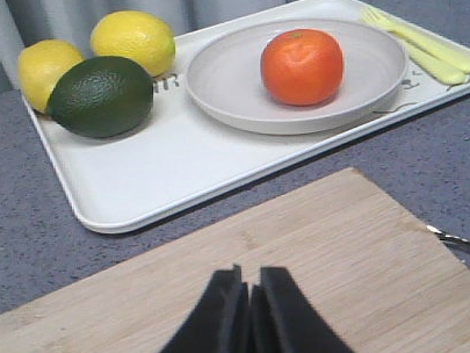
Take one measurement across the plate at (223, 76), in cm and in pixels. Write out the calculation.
Real size ≈ 19.0 cm
Edges: (186, 76), (403, 76)
Size in pixels = 403 - 186 = 217 px
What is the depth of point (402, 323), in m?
0.291
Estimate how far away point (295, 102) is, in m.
0.473
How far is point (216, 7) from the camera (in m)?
0.681
